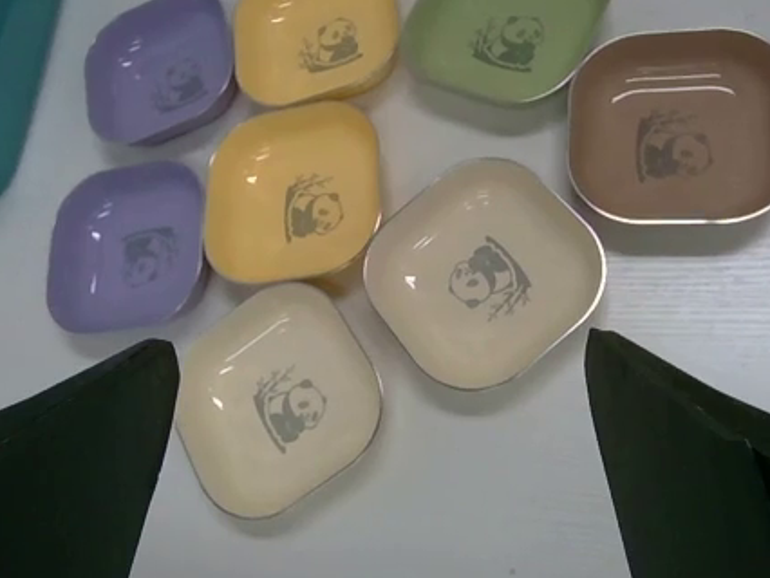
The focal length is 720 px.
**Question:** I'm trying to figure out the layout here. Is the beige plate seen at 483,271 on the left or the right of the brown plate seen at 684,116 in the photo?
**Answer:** left

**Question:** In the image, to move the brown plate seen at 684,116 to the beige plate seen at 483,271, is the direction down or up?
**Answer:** down

